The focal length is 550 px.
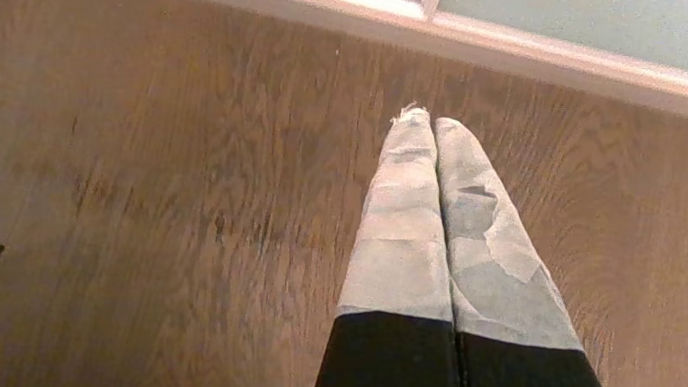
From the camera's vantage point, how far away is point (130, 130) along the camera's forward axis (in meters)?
0.704

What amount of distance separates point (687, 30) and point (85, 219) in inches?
28.38

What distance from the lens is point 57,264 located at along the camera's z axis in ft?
2.234

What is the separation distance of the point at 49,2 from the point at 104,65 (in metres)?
0.115

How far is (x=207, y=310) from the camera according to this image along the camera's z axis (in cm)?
67.2

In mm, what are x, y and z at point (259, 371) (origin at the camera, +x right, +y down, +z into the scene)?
(-97, 208, 661)

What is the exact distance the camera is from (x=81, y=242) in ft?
2.245

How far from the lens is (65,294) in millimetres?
676

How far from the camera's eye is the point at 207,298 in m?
0.674

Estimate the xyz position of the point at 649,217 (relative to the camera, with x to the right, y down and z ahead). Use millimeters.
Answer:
(399, 32, 685)

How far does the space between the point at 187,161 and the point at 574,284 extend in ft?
1.671

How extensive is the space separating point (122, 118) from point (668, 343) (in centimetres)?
74.0

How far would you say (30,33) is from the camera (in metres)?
0.720

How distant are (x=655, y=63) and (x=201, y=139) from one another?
0.565 meters

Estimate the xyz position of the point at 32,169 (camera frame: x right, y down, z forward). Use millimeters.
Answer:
(-382, -30, 697)

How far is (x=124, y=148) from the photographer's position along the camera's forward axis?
70.1 centimetres

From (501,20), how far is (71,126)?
0.546 meters

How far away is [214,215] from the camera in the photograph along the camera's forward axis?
0.688 m
